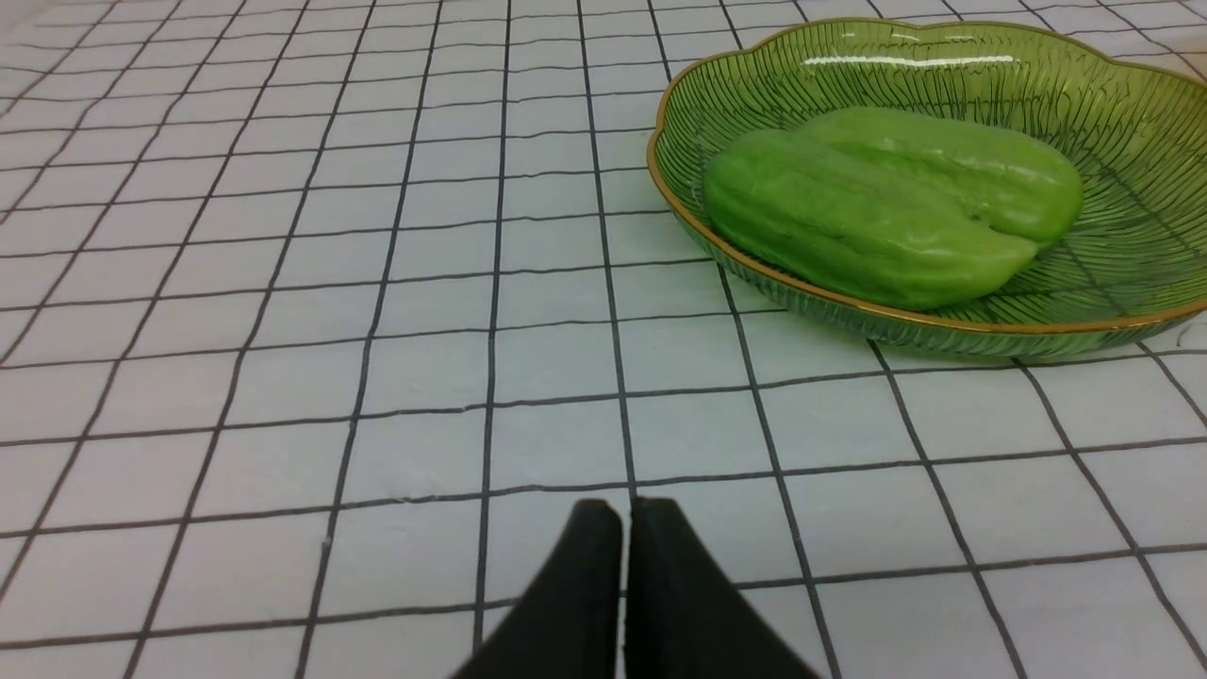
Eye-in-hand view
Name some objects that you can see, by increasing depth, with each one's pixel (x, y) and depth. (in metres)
1. green vegetable: [833, 219]; 0.316 m
2. green vegetable: [1016, 183]; 0.325 m
3. green glass bowl: [1132, 268]; 0.345 m

